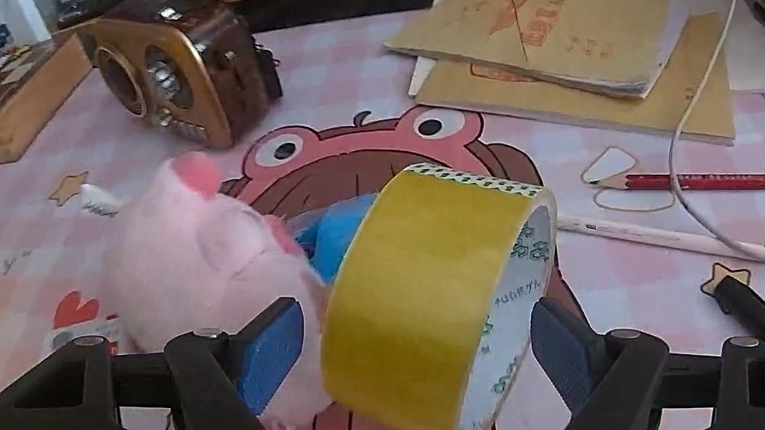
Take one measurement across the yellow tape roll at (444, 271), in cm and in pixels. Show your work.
Actual size ≈ 7.7 cm
Edge pixels: (394, 427), (475, 175)
Size in the image = √((475 − 394)² + (427 − 175)²) = 265 px
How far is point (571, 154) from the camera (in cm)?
27.4
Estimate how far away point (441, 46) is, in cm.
35.9
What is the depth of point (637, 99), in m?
0.290
